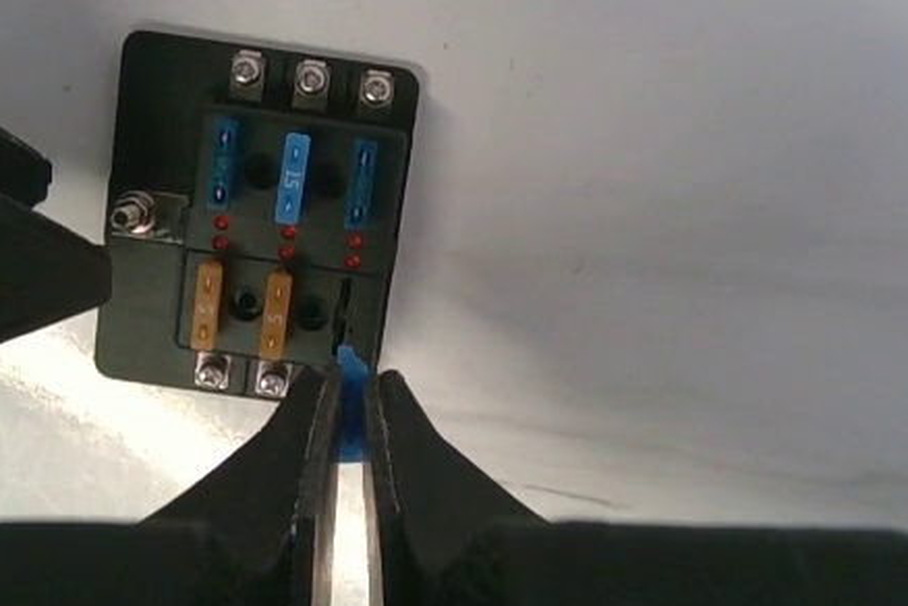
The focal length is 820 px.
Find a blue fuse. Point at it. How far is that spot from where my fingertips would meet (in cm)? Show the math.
Where the fingertips would meet: at (335, 386), depth ≈ 14.9 cm
Blue fuse: at (299, 146), depth ≈ 18.4 cm
Ahead = object depth - fingertip depth = 18.4 - 14.9 = 3.5 cm
Right of the fingertips ≈ -0.9 cm
Down from the fingertips ≈ -5.0 cm
Distance = √(ahead² + right² + down²) = √(3.5² + (-0.9)² + (-5.0)²) = 6.2 cm
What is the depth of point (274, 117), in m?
0.189
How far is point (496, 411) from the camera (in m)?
0.215
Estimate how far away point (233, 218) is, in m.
0.196
